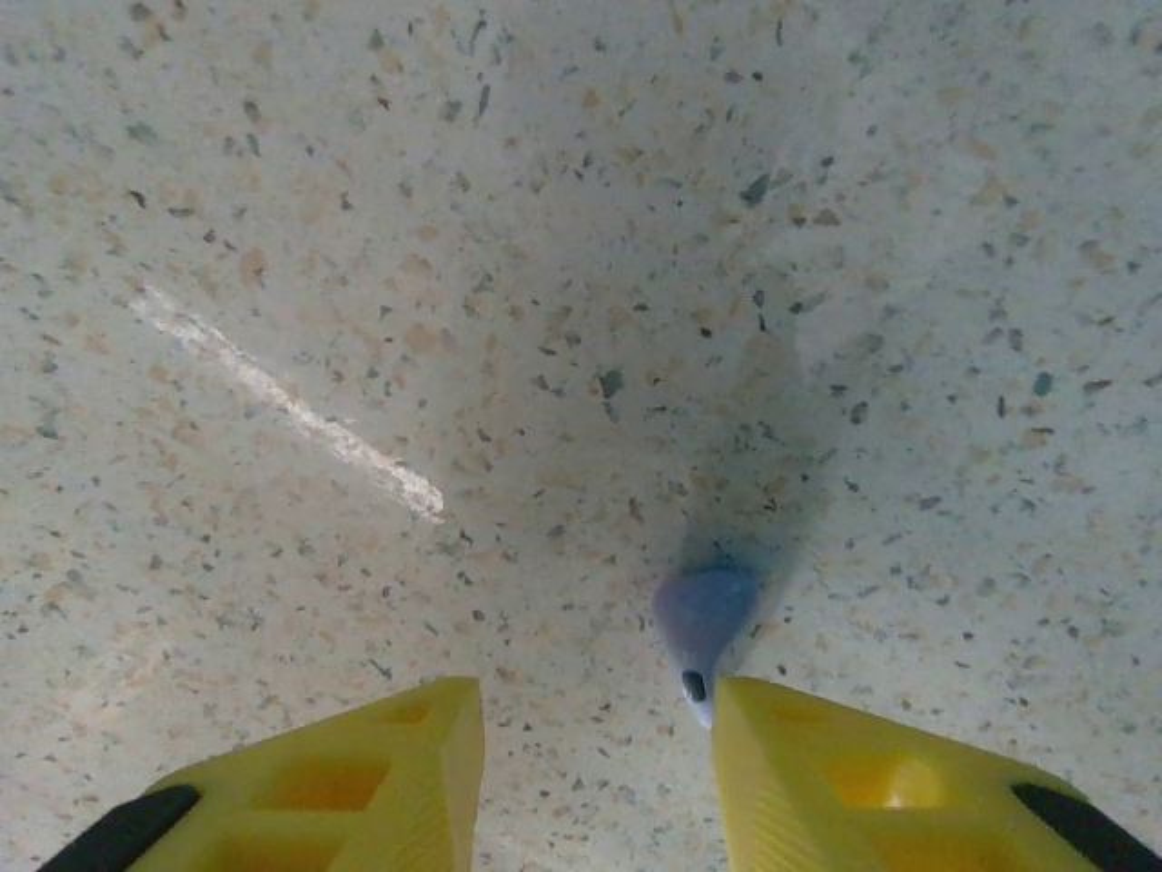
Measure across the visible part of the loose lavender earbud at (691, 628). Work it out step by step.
Actual size ~ 1.3 cm
Edge pixels: (652, 613), (731, 644)
Apparent size = sqrt((731 - 652)**2 + (644 - 613)**2) = 85 px
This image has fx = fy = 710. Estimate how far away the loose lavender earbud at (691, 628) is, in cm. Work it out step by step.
Distance = focal length * actual size / apparent size = 710 * 1.3 / 85 = 10.9 cm
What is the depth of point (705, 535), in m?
0.110
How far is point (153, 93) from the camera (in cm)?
8.6
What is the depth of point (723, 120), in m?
0.084
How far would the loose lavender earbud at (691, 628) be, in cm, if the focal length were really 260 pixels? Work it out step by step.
Distance = focal length * actual size / apparent size = 260 * 1.3 / 85 = 4.0 cm
